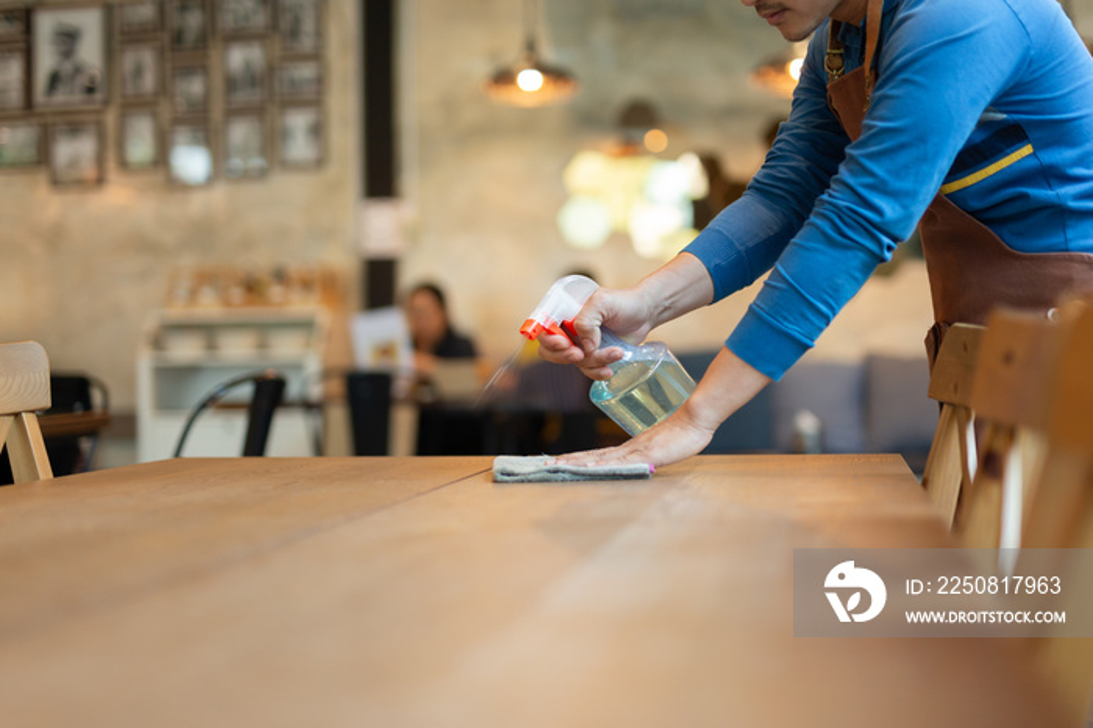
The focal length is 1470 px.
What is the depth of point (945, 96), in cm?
159.8
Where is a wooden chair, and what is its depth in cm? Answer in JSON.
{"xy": [1009, 425], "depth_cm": 141.2}
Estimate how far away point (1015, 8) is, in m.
1.651
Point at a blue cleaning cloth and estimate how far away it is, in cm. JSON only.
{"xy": [561, 471], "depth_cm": 167.4}
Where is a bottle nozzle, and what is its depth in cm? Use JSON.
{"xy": [559, 308], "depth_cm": 182.4}
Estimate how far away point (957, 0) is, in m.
1.626
